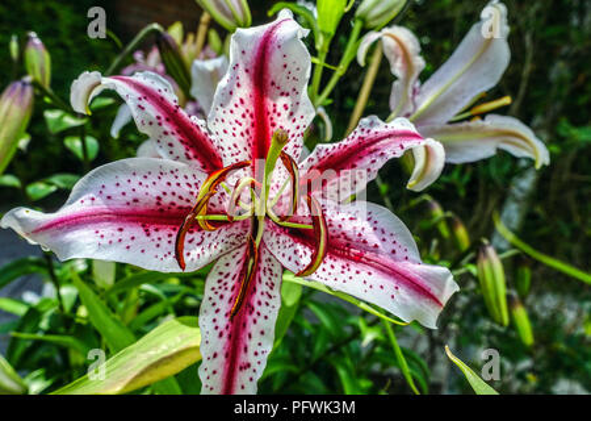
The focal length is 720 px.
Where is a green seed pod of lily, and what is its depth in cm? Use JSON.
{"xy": [493, 283], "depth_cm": 47.5}
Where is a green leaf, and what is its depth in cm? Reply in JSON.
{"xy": [146, 361], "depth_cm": 34.0}
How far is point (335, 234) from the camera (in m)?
0.343
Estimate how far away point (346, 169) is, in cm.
34.4
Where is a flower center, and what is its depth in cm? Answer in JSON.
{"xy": [256, 211], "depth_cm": 34.4}
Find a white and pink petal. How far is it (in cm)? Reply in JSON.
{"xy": [369, 261], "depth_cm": 33.5}
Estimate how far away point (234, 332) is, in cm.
33.3
